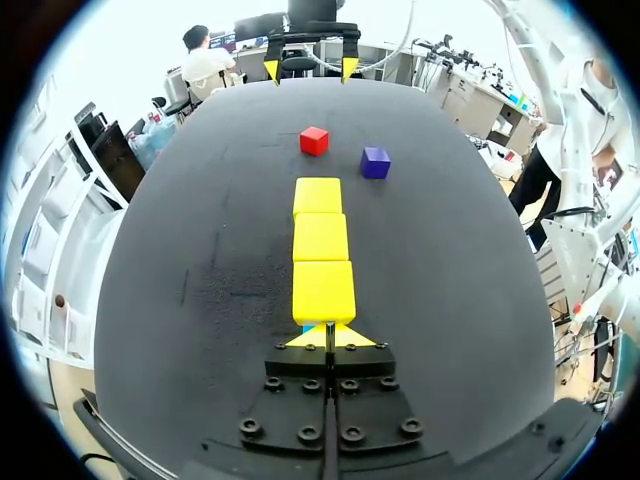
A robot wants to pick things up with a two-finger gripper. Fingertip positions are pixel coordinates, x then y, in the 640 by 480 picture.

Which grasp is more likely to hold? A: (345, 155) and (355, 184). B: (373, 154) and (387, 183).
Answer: B

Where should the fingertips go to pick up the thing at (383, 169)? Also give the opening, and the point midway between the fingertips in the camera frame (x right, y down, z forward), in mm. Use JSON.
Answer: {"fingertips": [[354, 169], [392, 169]], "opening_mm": 55, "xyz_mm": [60, -103, 270]}

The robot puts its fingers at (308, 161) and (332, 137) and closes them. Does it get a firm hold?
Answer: Yes

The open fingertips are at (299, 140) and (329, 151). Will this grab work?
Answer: Yes

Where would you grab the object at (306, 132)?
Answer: [[288, 146], [340, 146]]

